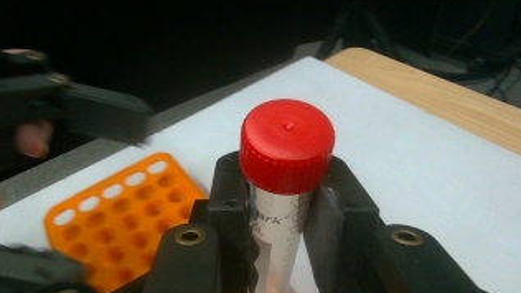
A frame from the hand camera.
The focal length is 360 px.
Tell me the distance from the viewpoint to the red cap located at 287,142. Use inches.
It's 2.7in away.
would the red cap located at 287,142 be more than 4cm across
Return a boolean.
False
